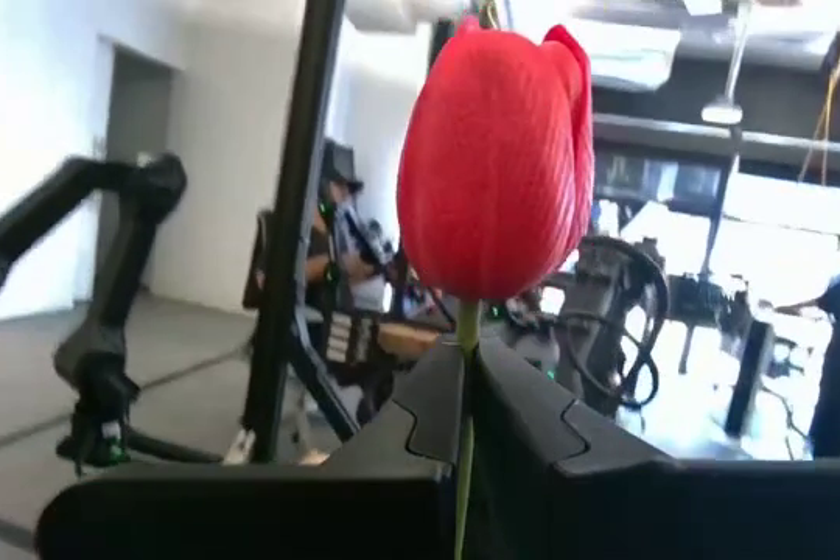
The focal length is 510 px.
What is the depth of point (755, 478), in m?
0.035
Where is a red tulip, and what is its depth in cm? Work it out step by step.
Position in the image: (497, 171)
Edges: (487, 299), (505, 34)
Apparent size = √((505 - 487)² + (299 - 34)²) = 266 px
True size ≈ 4.9 cm
Distance = focal length · true size / apparent size = 510 · 4.9 / 266 = 9.4 cm
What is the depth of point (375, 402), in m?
1.808
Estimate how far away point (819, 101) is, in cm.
382.4
